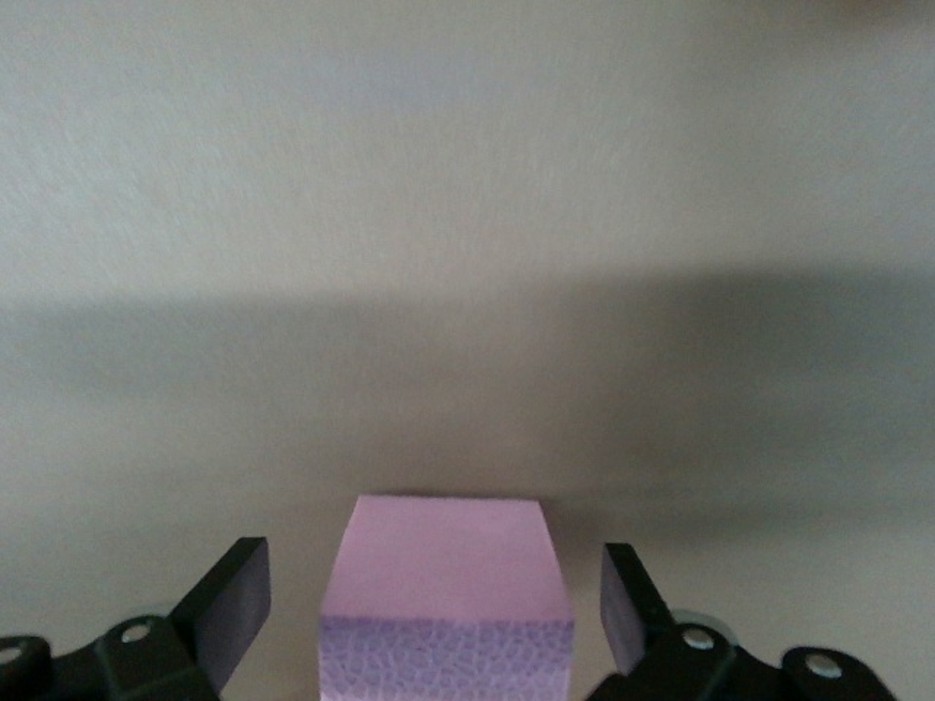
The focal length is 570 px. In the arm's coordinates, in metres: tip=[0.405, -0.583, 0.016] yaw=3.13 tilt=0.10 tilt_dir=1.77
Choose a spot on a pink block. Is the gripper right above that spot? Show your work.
Pink block: at (444, 592)
Spot straight below the gripper: (436, 570)
Gap right in the picture ≈ 0.003 m
Gap up in the picture ≈ 0.013 m (measured parallel to the ground, though from here the point appears below the landing spot)
Picture right, in the arm's axes = (cos(yaw), sin(yaw)) = (cos(3.13), sin(3.13)) = (-1.000, 0.012)
Picture up, in the arm's axes = (-sin(yaw), cos(yaw)) = (-0.012, -1.000)
Move = gap right · picture right + gap up · picture up = 0.003 · (-1.000, 0.012) + 0.013 · (-0.012, -1.000) = (-0.003, -0.013) m
New position = tip + move = (0.405, -0.583) + (-0.003, -0.013) = (0.402, -0.596) m
Distance to move = √((-0.003)² + (-0.013)²) = 0.013 m
Lined up (within 0.02 m)? 0.013 < 0.02, so yes
